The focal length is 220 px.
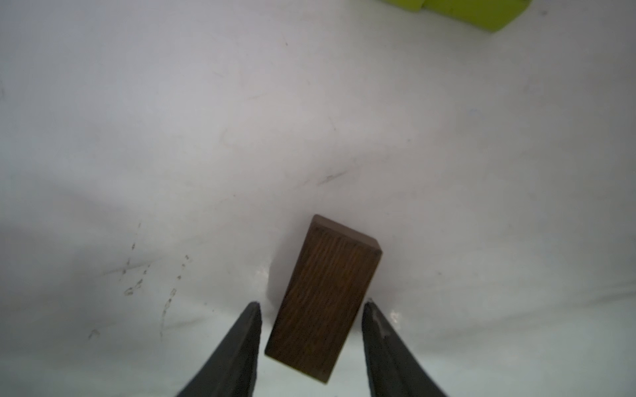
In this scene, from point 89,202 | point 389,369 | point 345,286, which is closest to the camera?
point 389,369

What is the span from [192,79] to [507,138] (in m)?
0.131

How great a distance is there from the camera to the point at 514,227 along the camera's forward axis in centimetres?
9.0

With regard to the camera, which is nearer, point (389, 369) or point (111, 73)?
point (389, 369)

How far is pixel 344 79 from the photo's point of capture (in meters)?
0.090

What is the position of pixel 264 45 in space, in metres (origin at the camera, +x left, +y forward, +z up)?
(0.019, 0.092, 0.055)

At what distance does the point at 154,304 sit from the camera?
114 mm

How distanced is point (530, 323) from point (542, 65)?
97 mm

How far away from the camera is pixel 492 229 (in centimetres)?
9.1

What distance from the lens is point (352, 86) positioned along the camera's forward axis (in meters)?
0.090

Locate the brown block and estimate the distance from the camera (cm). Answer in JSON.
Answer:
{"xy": [323, 298], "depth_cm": 8.8}

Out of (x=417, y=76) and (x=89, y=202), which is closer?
(x=417, y=76)

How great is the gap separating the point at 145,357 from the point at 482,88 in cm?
19.9

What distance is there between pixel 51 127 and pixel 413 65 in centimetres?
16.8

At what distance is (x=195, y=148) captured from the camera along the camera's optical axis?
10.0cm

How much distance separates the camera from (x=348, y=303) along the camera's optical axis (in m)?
0.088

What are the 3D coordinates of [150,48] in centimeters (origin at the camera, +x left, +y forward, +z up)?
(7.0, 9.7, 5.7)

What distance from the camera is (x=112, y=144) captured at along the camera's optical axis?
10.4cm
